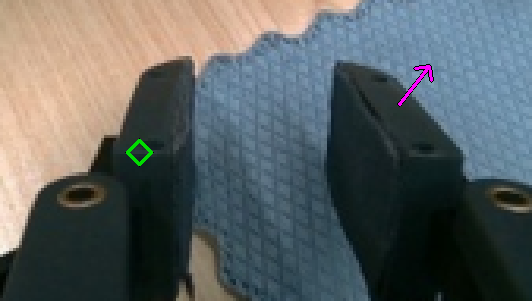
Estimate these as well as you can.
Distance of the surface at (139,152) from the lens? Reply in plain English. The camera is 70 mm from the surface at (139,152).
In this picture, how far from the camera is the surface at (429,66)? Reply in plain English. Roughly 127 mm from the viewpoint.
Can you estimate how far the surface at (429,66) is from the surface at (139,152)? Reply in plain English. Somewhere around 79 mm.
